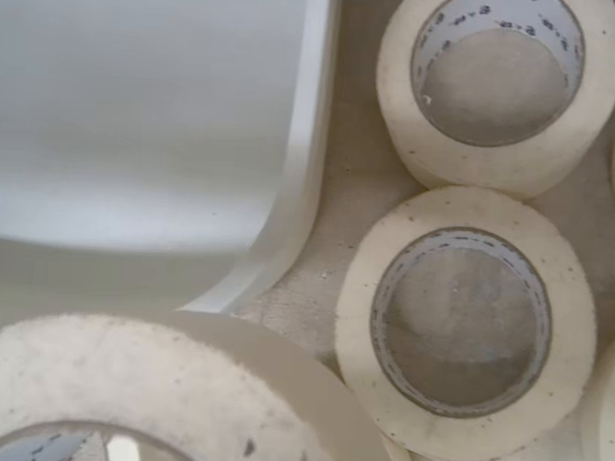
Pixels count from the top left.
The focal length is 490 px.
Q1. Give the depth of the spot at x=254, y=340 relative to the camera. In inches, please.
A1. About 3.6 inches.

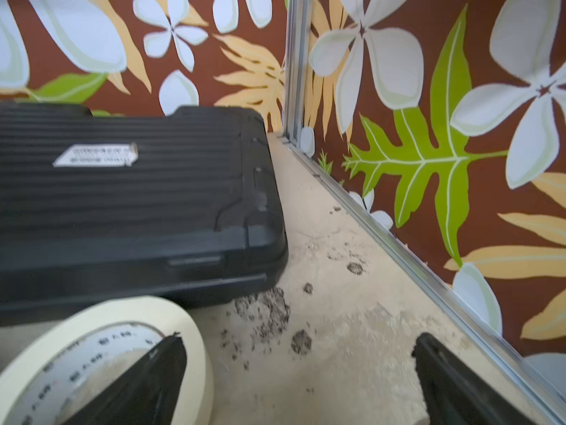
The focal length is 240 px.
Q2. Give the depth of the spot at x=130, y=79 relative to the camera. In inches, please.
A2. About 15.3 inches.

